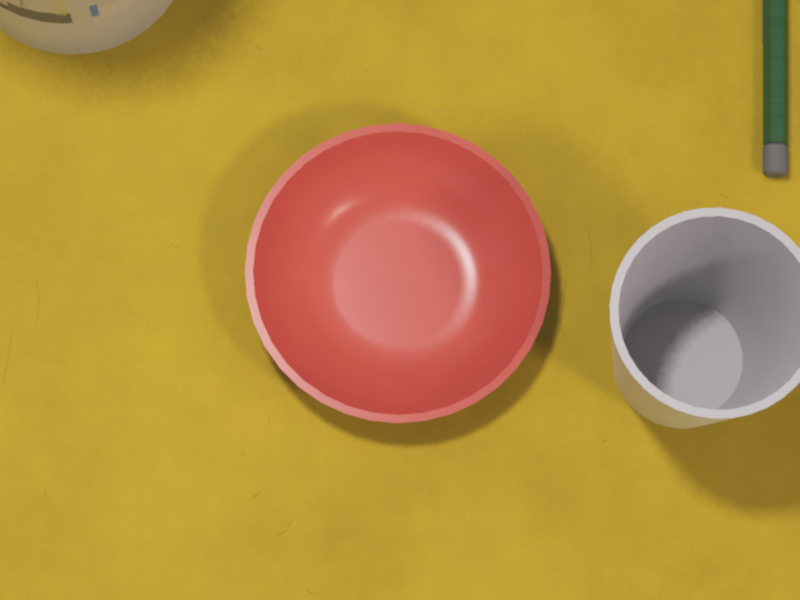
- How far back from the lens is the surface at (384, 477)? Use inches.
- 39.9 inches
- Compute the norm of the vector from the bowl at (397, 273) to the cup at (706, 318). Use inches.
- 4.6 inches
- The bowl at (397, 273) — depth? Use inches.
- 40.3 inches
- depth of the cup at (706, 318)
Use inches.
- 40.3 inches
- From where this photo was taken, how far away is the surface at (333, 224)? Use inches.
- 40.4 inches
- distance camera the surface at (645, 208)
Use inches.
- 40.8 inches
- Please estimate how far the surface at (154, 96) lies from the surface at (645, 208). Use inches.
- 7.5 inches
